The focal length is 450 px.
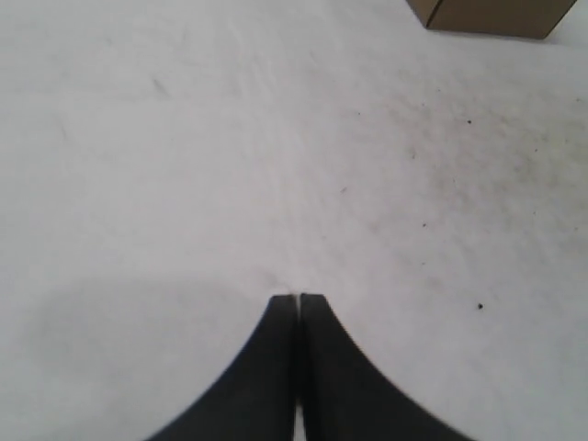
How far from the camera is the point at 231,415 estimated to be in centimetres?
6.7

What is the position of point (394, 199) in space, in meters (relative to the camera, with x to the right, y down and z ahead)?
(0.057, -0.001, 0.258)

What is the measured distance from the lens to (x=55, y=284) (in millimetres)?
178

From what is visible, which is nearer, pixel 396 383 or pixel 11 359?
pixel 11 359

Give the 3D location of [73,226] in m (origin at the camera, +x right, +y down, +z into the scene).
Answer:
(-0.094, 0.011, 0.194)

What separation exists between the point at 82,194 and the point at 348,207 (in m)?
0.131

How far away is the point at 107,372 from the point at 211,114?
0.472 feet

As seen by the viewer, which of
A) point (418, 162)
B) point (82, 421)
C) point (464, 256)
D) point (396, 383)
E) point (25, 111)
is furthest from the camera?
point (418, 162)

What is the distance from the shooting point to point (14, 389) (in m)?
0.155

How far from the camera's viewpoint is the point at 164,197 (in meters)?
0.215

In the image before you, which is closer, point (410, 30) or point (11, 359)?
point (11, 359)

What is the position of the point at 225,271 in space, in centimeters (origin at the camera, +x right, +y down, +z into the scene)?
(-3.1, 3.1, 20.2)

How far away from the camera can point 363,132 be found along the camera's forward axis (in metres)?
0.283

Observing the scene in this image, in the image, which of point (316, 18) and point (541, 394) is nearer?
point (541, 394)

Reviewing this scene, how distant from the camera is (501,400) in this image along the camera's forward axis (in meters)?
0.205

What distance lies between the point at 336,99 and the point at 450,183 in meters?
0.089

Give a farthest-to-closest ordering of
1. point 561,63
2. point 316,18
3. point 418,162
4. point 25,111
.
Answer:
point 561,63, point 316,18, point 418,162, point 25,111

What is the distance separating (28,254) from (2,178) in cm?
4.0

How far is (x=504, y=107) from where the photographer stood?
34.7 centimetres

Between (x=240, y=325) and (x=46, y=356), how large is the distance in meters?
0.071

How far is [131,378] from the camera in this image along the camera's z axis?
16.7cm

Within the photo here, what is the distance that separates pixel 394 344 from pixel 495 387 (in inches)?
1.98

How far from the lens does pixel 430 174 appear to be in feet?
0.916
